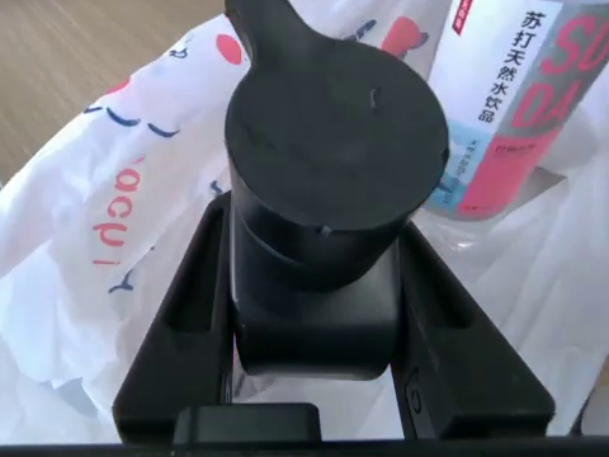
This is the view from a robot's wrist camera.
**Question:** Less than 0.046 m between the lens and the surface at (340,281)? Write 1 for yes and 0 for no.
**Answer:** 0

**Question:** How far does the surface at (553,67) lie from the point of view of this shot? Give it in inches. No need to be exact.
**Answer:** About 6 in

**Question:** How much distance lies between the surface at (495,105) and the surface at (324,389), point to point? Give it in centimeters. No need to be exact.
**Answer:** About 14 cm

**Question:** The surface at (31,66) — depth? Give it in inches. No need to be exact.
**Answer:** About 14 in

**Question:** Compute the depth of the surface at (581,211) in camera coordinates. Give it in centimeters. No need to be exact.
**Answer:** About 22 cm

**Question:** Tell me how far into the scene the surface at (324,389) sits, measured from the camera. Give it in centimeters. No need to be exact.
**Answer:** About 20 cm

